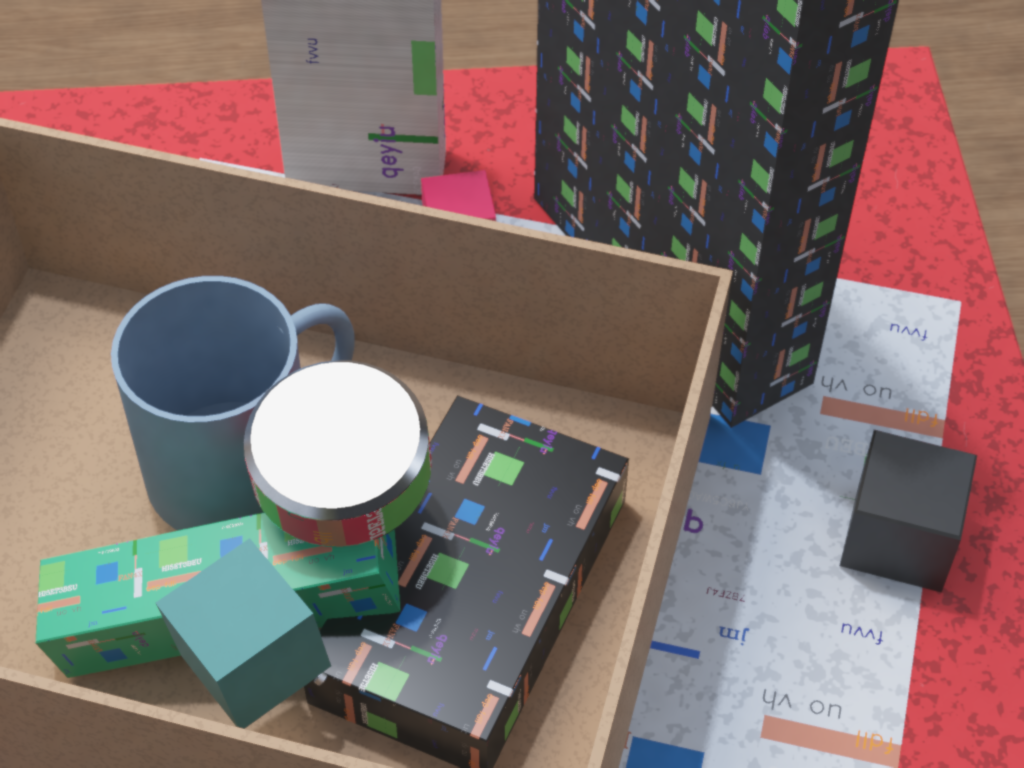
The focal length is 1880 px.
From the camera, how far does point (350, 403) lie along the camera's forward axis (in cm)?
86.8

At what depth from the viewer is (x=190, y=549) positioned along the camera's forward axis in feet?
2.917

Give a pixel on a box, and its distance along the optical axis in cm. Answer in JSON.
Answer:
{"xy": [476, 586], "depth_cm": 89.8}

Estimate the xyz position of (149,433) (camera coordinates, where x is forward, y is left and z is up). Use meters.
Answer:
(0.897, 0.173, -0.024)

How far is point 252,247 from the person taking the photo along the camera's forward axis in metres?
0.998

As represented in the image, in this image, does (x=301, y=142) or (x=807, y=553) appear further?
(x=301, y=142)

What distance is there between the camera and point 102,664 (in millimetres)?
901

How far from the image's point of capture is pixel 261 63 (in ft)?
7.044

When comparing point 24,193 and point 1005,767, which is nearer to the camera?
point 1005,767

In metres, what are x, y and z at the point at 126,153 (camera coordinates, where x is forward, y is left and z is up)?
(0.964, 0.198, 0.118)

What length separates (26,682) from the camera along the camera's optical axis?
78.1cm

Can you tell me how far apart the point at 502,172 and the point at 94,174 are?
0.831 ft

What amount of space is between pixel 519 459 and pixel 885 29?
11.01 inches

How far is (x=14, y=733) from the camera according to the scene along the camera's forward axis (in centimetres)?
82.7

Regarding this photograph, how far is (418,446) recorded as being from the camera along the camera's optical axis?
85.6 centimetres

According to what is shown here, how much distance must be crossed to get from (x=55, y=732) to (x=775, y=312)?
0.401 meters

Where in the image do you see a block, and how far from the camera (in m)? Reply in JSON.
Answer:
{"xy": [245, 633], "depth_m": 0.797}

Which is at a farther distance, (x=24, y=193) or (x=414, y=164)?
(x=414, y=164)

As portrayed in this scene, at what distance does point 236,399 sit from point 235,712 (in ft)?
0.780
